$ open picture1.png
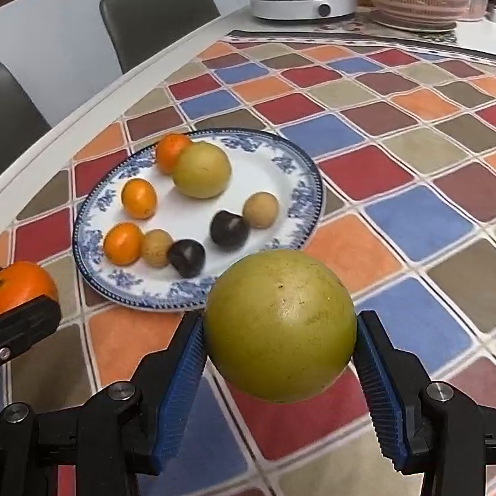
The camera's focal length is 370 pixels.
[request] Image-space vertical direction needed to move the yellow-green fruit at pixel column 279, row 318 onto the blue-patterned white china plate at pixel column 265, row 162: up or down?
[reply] up
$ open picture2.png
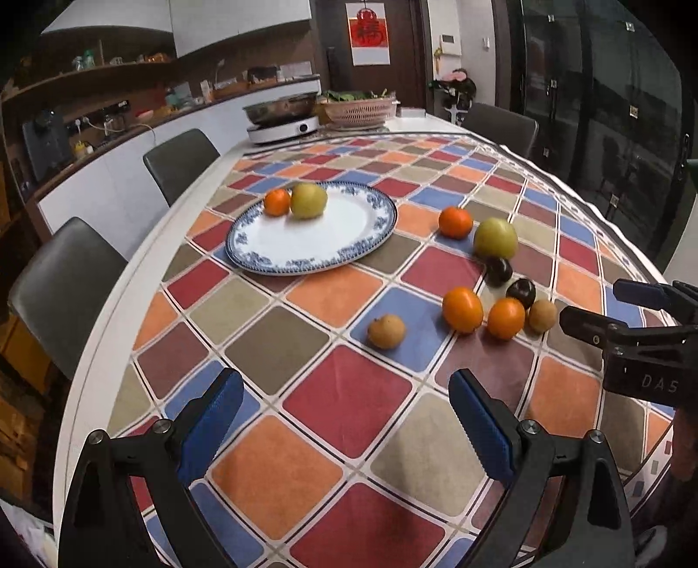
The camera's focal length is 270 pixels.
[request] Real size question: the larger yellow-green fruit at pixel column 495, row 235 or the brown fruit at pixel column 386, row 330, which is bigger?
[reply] larger yellow-green fruit
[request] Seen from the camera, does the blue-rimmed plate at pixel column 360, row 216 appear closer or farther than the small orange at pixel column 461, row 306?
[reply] farther
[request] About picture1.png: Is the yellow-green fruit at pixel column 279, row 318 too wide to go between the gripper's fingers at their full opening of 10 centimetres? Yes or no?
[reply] No
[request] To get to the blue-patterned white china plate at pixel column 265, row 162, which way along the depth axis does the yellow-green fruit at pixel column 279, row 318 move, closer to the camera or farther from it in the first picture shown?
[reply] farther
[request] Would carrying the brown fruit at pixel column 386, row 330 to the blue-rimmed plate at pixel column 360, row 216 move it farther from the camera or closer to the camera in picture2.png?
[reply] farther
